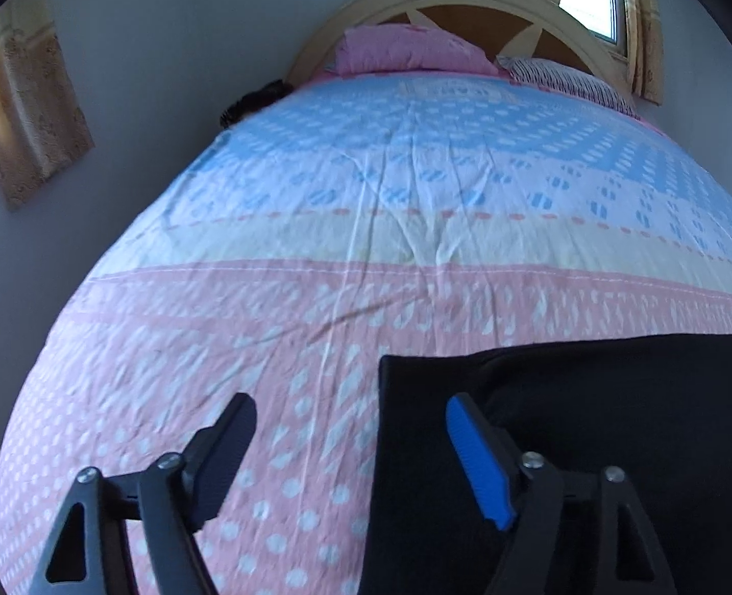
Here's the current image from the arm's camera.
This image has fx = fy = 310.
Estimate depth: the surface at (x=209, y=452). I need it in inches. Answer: 2.7 inches
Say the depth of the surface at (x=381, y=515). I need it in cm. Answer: 10.3 centimeters
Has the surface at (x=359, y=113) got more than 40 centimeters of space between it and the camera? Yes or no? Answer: yes
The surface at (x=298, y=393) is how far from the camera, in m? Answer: 0.156 meters
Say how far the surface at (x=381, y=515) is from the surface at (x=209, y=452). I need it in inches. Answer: 3.0 inches
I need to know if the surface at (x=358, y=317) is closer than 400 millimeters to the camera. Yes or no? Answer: yes
